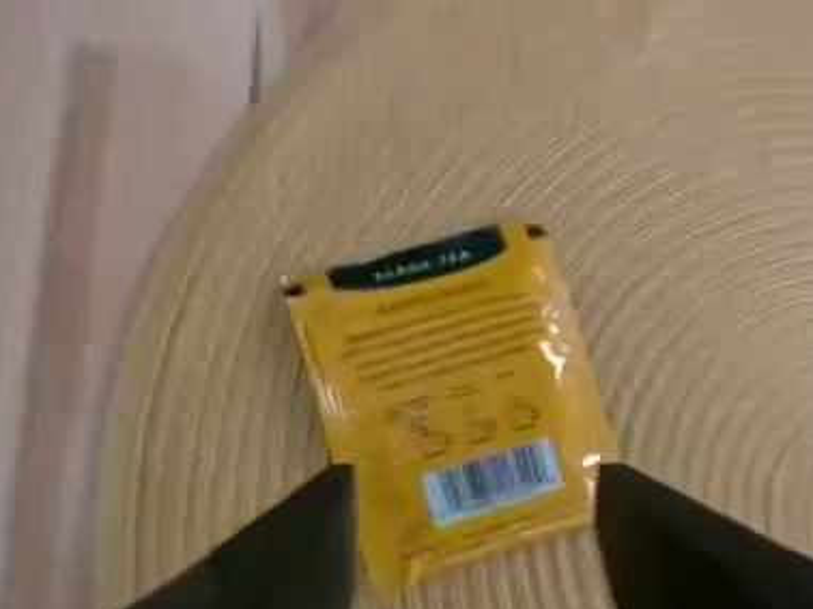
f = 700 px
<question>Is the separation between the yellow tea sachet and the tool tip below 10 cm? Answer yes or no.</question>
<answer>Yes</answer>
